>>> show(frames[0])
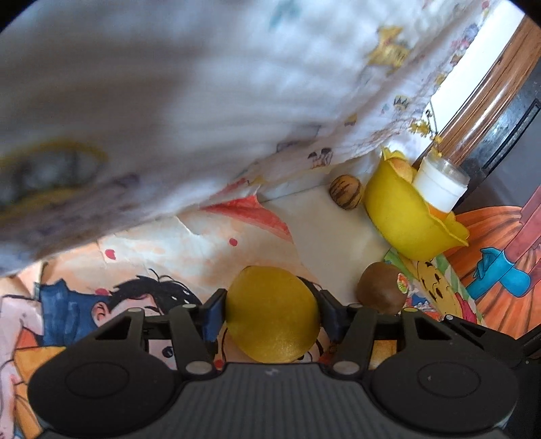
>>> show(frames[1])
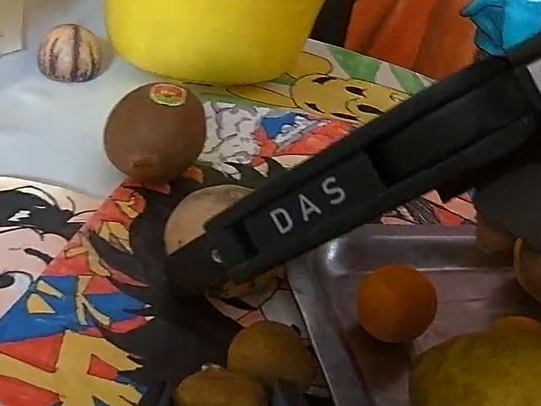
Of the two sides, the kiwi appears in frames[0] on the right.
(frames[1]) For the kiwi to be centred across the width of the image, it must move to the right.
